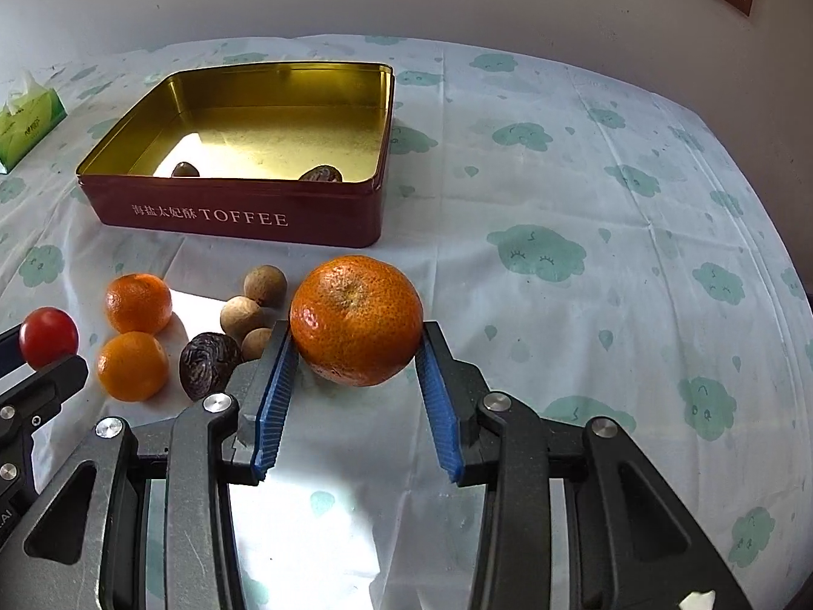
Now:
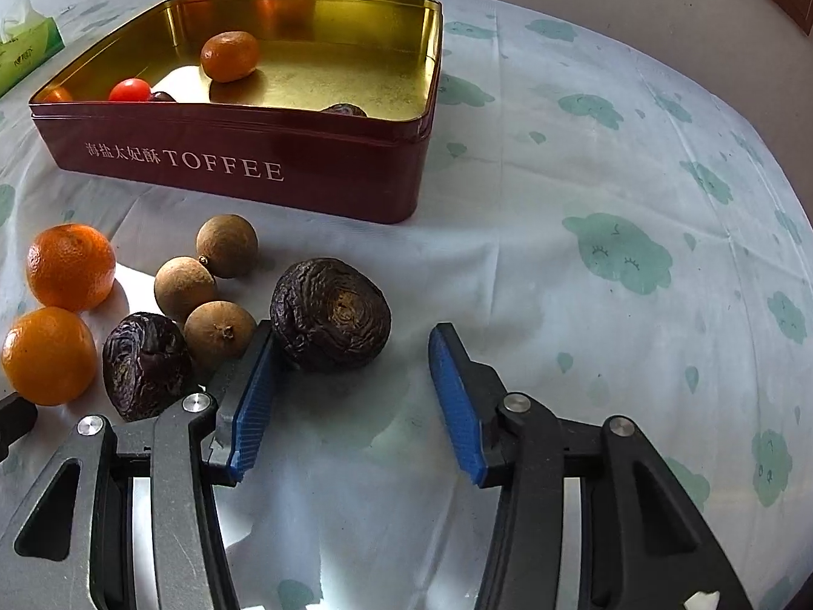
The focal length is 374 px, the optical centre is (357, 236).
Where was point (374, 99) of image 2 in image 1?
[346, 153]
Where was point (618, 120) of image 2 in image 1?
[547, 142]
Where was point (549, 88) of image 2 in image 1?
[485, 124]
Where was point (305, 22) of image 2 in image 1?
[286, 90]
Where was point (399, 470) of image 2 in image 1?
[379, 410]
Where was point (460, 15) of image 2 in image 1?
[411, 63]
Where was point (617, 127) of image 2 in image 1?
[545, 148]
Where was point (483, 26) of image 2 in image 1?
[431, 71]
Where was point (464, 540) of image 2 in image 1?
[428, 454]
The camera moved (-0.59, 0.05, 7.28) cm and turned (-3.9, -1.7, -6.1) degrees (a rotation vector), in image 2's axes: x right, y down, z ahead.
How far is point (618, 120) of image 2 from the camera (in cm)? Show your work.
In image 1: (547, 142)
Lens distortion: too large to triangulate
Depth by eye ≈ 23.1 cm
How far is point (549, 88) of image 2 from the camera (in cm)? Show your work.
In image 1: (485, 124)
Lens distortion: too large to triangulate
Depth by eye ≈ 24.9 cm
